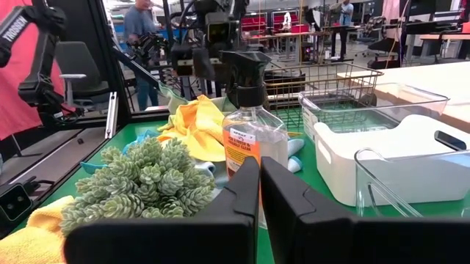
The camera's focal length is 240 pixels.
Relative to the gripper, the yellow towel seen at (31, 246) is on the left.
The image puts the yellow towel seen at (31, 246) at a depth of 17.9 cm.
